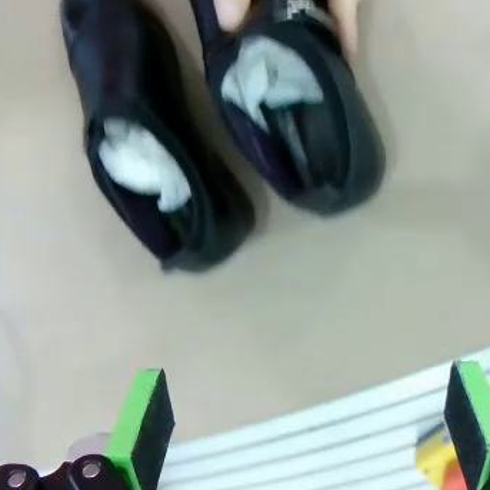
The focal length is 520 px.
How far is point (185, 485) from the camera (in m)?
0.65
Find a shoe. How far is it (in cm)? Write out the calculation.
Location: (280, 82)
Edges: (206, 73), (334, 25)
Size in pixels = √((334 - 206)² + (73 - 25)²) = 137 px
Real size ≈ 8.5 cm
Depth = focal length × real size / size in pixels = 520 × 8.5 / 137 = 32.3 cm
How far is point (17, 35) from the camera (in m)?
0.42
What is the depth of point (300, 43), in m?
0.29
